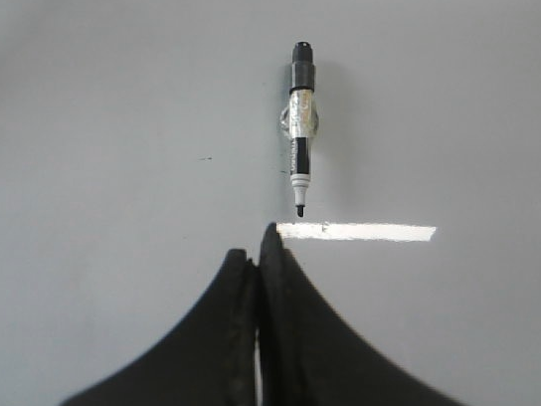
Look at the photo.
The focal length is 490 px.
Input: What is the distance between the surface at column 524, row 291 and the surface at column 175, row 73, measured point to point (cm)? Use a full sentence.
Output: The distance of the surface at column 524, row 291 from the surface at column 175, row 73 is about 31.4 cm.
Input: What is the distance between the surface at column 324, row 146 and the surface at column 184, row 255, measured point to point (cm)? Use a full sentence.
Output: The distance of the surface at column 324, row 146 from the surface at column 184, row 255 is about 13.6 cm.
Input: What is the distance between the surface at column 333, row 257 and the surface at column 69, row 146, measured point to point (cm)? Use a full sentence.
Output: The distance of the surface at column 333, row 257 from the surface at column 69, row 146 is about 22.0 cm.
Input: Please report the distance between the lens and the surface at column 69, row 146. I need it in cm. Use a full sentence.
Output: Looking through the camera, the surface at column 69, row 146 is about 37.4 cm away.
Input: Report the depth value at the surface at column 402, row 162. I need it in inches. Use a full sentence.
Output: In this image, the depth of the surface at column 402, row 162 is roughly 15.0 in.
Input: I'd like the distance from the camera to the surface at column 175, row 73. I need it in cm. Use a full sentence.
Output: The distance from the camera to the surface at column 175, row 73 is 38.5 cm.
